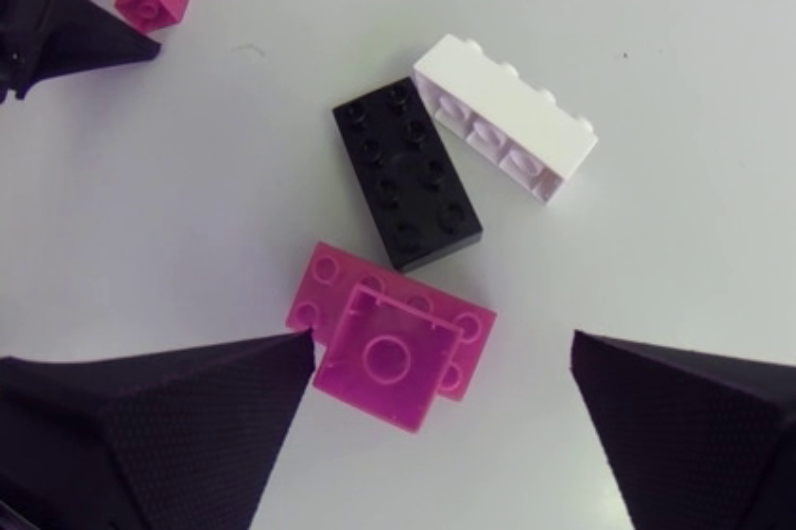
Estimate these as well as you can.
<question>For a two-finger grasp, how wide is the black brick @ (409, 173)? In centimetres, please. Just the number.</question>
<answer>3.1</answer>
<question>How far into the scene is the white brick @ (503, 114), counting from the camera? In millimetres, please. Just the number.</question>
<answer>133</answer>
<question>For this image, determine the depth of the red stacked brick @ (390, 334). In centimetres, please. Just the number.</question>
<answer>11.2</answer>
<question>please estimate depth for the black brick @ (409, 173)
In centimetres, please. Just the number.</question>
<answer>14.2</answer>
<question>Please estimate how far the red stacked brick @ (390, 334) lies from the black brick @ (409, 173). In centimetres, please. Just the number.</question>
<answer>5.6</answer>
